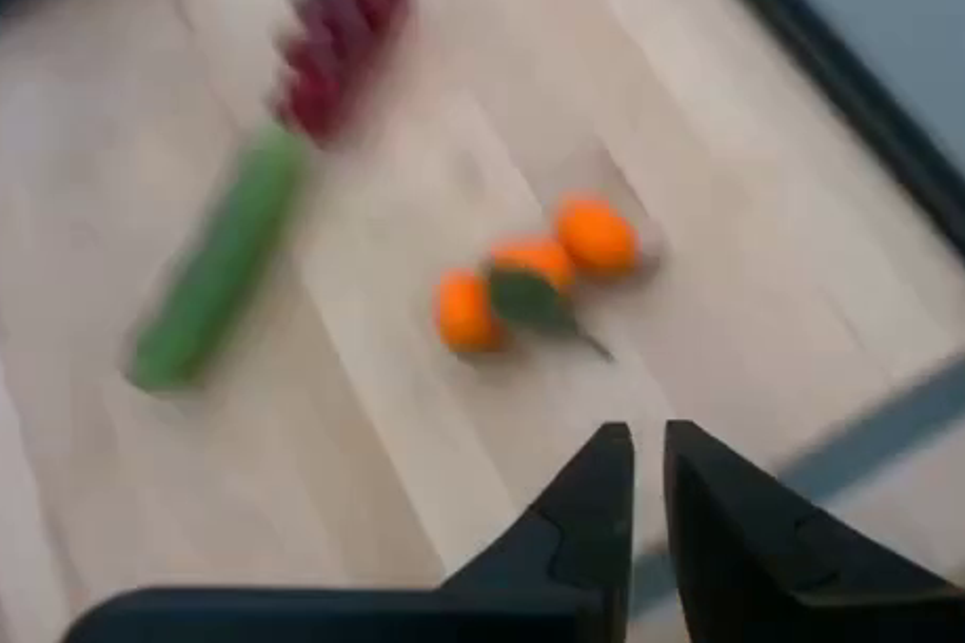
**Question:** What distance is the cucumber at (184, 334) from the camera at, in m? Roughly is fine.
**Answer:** ~0.36 metres.

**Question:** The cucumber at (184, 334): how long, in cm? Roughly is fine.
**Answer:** ~16 centimetres.

